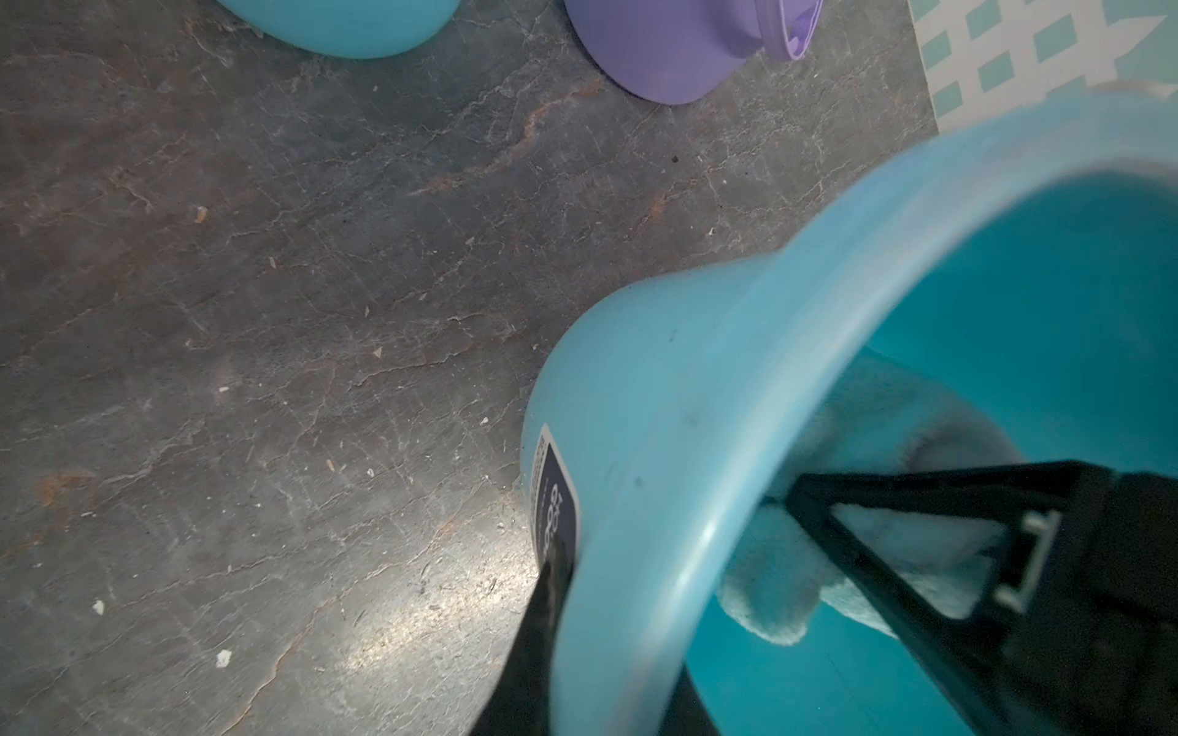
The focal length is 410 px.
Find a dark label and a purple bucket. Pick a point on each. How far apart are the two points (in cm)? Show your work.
Dark label: at (554, 494), depth ≈ 10.6 cm
Purple bucket: at (669, 47), depth ≈ 28.3 cm
Offset across the image ≈ 24.1 cm
Depth offset = 28.3 - 10.6 = 17.7 cm
Distance = sqrt(offset across the image^2 + depth offset^2) = sqrt(24.1^2 + 17.7^2) = 29.9 cm
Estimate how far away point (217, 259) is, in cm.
22.7
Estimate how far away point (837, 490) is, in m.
0.155
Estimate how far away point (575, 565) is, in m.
0.074
